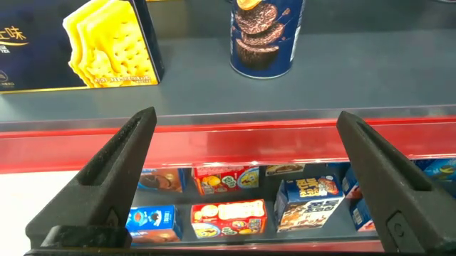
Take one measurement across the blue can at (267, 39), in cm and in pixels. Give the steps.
Actual size ≈ 6.3 cm
Endpoints: (231, 39), (297, 39)
Apparent size = 297 − 231 = 66 px
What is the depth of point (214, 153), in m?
0.219
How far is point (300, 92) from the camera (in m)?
0.226
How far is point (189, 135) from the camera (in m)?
0.212
